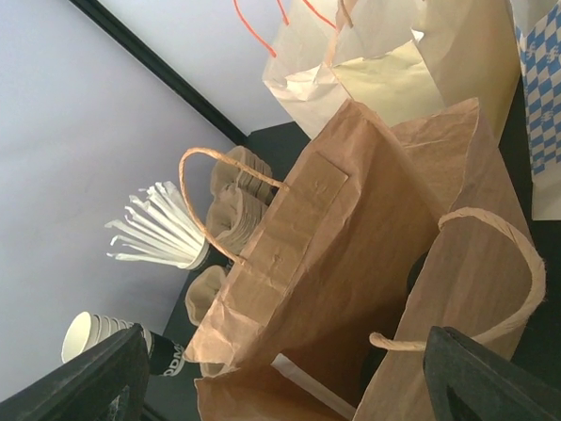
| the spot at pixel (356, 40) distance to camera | 45.9 centimetres |
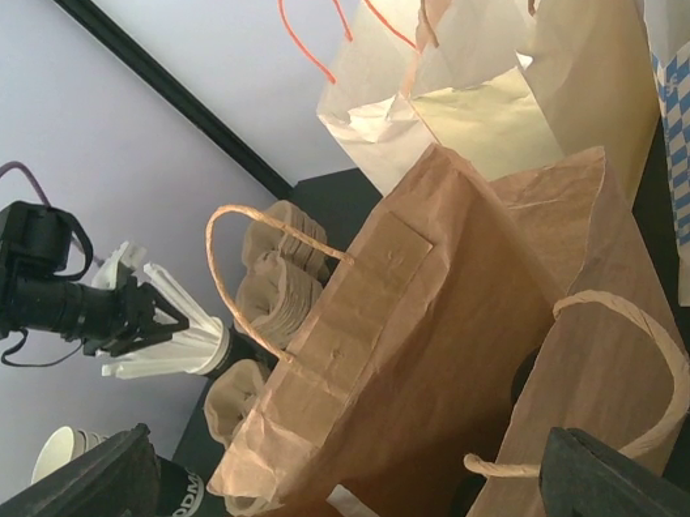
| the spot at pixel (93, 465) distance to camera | 7.3 centimetres |
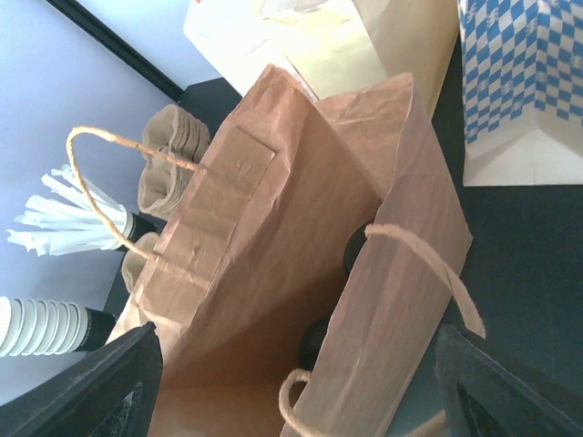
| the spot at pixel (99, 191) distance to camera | 65.4 centimetres |
